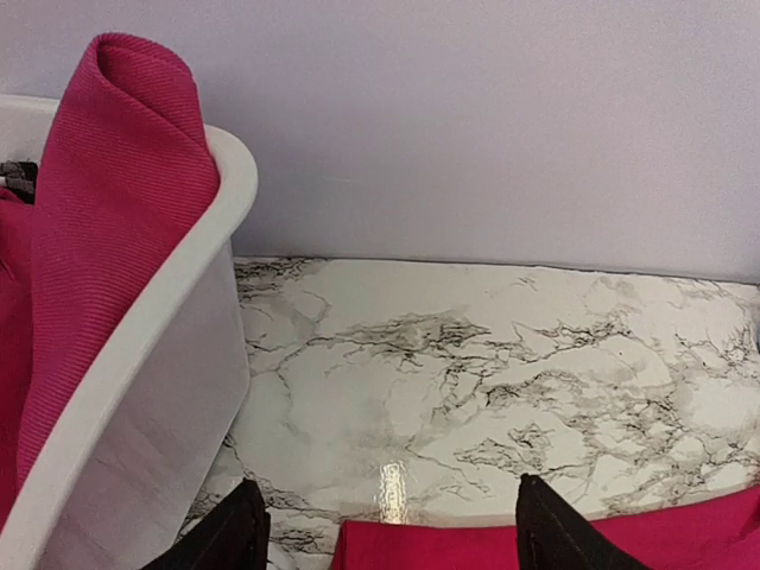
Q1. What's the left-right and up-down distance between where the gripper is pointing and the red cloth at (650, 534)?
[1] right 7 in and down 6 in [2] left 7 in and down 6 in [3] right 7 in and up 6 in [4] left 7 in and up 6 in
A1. 1

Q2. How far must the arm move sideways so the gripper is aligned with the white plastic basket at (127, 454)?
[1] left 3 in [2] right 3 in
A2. 1

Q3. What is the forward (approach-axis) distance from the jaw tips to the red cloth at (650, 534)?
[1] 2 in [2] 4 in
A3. 1

